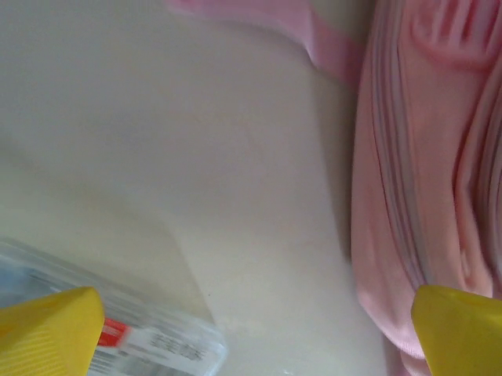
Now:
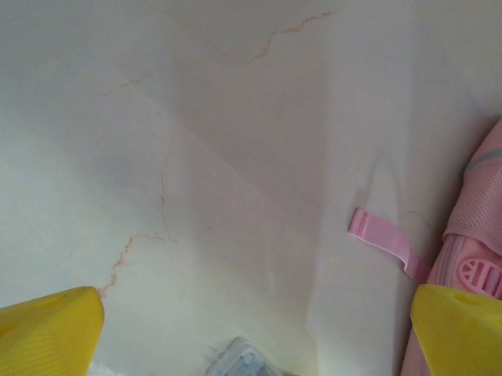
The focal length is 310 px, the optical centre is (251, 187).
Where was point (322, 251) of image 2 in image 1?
[111, 51]
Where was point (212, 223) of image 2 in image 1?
out of view
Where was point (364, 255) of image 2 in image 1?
[218, 49]
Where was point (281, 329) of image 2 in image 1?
[74, 211]
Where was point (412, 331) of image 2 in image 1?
[356, 168]
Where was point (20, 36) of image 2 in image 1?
out of view
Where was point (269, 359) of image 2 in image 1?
[71, 264]
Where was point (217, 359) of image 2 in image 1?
out of view
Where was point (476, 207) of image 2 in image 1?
out of view
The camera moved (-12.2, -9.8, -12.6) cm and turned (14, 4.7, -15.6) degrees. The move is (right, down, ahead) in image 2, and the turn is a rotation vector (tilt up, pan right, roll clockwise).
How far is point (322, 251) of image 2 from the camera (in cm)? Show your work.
Same point in image 1: (111, 51)
Lens distortion: small
Without the rotation = (111, 51) rotated by (-14, -4.7, 15.6) degrees = (123, 97)
Parallax in x = 123 - 322 = -199 px
Pixels from centre = 123 - 251 = -128 px
Depth = (focal length * move right - pixels from centre * move ahead) / parallax = (310 * (-12.2) - (-128) * (-12.6)) / (-199) = (-3782 - 1612.8) / (-199) = -5394.8 / (-199) = 27.1 cm
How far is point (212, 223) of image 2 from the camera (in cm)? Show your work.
Same point in image 1: out of view, so can't triangulate
Estimated depth ~ 22.8 cm
